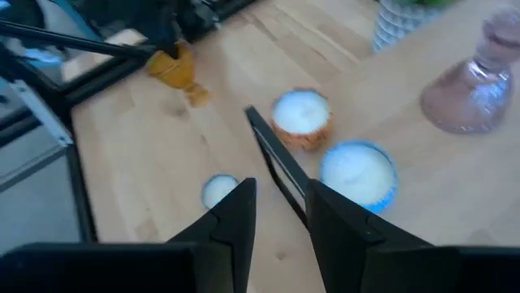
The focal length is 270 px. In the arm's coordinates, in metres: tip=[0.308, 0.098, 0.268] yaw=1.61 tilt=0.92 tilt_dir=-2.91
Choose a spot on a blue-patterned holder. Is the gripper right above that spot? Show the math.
Blue-patterned holder: at (342, 145)
Spot straight below the gripper: (317, 267)
Offset right in the picture ≈ 0.038 m
Offset up in the picture ≈ 0.079 m
Picture right, in the arm's axes = (cos(yaw), sin(yaw)) = (cos(1.61), sin(1.61)) = (-0.039, 0.999)
Picture up, in the arm's axes = (-sin(yaw), cos(yaw)) = (-0.999, -0.039)
Move = offset right · picture right + offset up · picture up = 0.038 · (-0.039, 0.999) + 0.079 · (-0.999, -0.039) = (-0.080, 0.035) m
Goal = tip + move = (0.308, 0.098) + (-0.080, 0.035) = (0.228, 0.133) m
Length of the move = √((-0.080)² + 0.035²) = 0.087 m
Lined up (within 0.02 m)? 0.087 ≥ 0.02, so no
